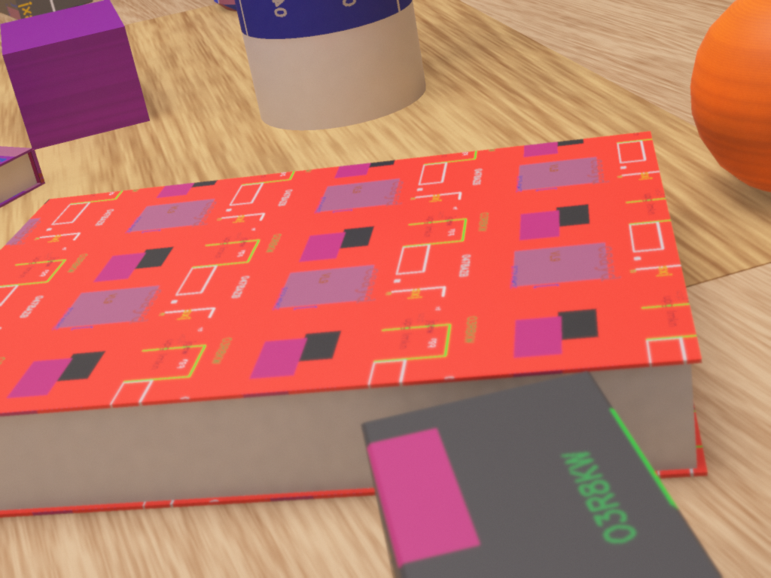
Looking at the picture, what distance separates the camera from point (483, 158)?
35.2 cm

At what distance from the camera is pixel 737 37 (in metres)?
0.334

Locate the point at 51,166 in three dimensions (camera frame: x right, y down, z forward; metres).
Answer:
(-0.146, -0.054, 0.511)

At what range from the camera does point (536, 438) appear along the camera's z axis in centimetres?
20.5

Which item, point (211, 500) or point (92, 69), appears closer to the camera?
point (211, 500)

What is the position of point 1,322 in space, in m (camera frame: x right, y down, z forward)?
(-0.100, 0.009, 0.304)

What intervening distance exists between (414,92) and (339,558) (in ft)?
0.985

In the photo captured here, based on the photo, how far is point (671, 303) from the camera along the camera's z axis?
0.255 m

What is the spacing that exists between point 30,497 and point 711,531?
0.505 feet

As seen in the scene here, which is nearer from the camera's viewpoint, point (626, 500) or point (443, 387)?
point (626, 500)

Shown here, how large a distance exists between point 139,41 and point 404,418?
536mm

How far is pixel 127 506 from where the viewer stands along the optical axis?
0.883ft

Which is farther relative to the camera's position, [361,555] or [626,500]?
[361,555]

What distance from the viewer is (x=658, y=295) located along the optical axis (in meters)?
0.259

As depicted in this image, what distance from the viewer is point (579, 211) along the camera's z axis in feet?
1.005

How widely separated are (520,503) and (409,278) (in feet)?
0.349

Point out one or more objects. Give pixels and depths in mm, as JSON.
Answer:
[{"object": "block", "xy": [72, 74], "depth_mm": 530}]

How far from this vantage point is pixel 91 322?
29.5 centimetres
